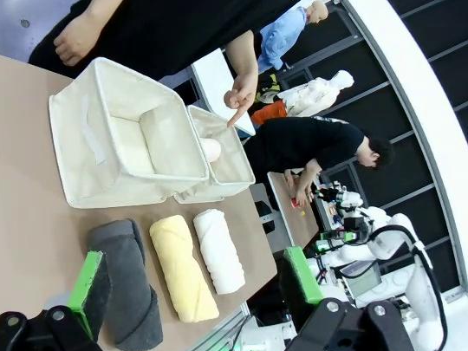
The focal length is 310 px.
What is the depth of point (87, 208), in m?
0.515
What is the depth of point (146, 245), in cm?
60.5
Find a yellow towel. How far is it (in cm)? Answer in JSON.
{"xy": [194, 303], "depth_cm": 56.3}
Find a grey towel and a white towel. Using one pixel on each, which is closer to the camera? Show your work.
Grey towel: pixel (133, 319), depth: about 41.8 cm
White towel: pixel (219, 252), depth: about 73.5 cm
Comparison: 41.8 < 73.5
Closer: grey towel
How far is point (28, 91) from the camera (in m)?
0.490
